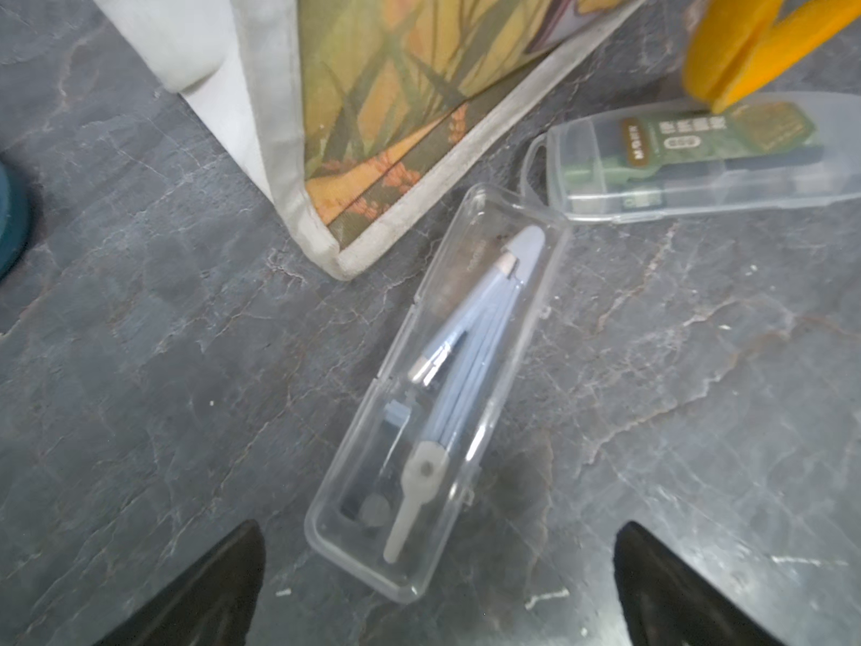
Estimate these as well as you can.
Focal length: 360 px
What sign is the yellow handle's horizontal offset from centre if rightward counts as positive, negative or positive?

Positive

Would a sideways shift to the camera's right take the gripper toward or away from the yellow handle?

Toward

